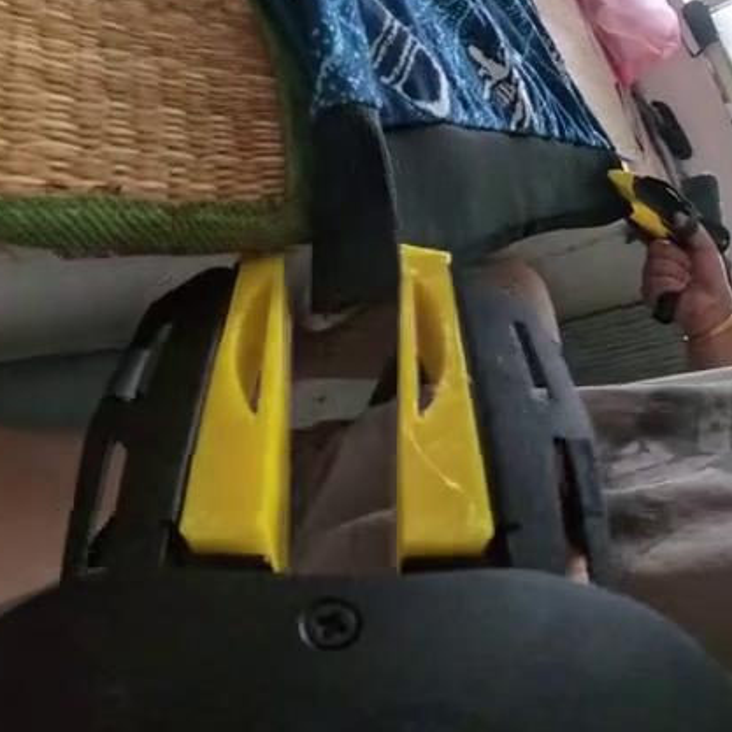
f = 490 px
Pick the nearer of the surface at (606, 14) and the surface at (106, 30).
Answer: surface at (106, 30)
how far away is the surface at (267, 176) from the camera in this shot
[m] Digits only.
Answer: 0.203
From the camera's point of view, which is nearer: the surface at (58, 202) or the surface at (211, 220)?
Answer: surface at (58, 202)
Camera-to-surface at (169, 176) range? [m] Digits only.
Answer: 0.166
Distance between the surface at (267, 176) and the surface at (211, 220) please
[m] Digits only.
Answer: 0.039
